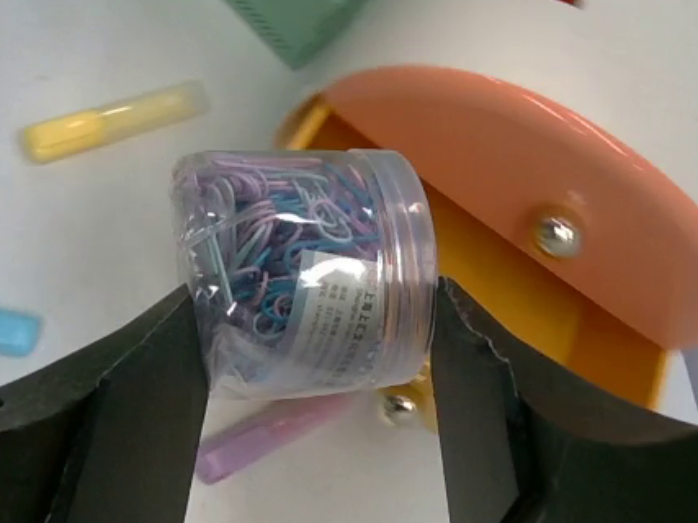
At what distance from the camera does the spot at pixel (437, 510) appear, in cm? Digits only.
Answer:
44.0
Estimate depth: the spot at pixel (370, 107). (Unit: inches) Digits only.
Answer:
10.3
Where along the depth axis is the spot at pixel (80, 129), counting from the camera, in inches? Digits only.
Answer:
15.2
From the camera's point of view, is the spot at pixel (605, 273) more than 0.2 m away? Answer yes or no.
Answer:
Yes.
